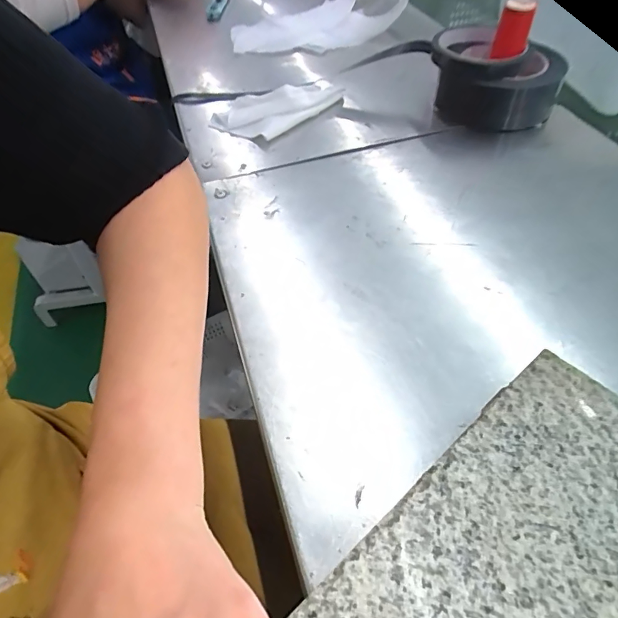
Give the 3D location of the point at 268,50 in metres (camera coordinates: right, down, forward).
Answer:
(-0.056, -0.352, 0.595)

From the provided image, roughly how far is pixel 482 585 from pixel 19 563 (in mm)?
232

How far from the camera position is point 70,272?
1175mm

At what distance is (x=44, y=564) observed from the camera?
9.40 inches

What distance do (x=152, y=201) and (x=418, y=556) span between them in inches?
8.86

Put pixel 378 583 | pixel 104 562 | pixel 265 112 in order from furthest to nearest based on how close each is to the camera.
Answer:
pixel 265 112
pixel 378 583
pixel 104 562

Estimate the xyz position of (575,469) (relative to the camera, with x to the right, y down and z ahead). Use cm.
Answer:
(13.2, 7.9, 21.6)

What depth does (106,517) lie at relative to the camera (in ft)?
0.535

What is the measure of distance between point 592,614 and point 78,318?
4.274ft

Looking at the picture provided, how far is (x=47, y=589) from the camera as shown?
230 mm

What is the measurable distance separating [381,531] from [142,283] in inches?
6.66

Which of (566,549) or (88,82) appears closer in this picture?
(566,549)

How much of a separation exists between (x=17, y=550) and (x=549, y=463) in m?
0.283

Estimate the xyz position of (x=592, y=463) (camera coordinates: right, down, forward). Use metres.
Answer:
(0.141, 0.077, 0.217)

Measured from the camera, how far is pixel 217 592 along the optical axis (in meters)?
0.147

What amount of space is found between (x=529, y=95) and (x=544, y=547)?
408 mm

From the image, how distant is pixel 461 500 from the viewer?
0.209m

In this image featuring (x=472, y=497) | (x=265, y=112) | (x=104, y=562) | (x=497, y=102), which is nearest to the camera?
(x=104, y=562)

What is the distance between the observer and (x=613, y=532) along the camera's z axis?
19.7cm

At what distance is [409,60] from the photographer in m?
0.495

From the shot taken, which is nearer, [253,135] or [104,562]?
[104,562]

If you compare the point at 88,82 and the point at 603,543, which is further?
the point at 88,82

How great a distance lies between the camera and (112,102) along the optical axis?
0.810ft
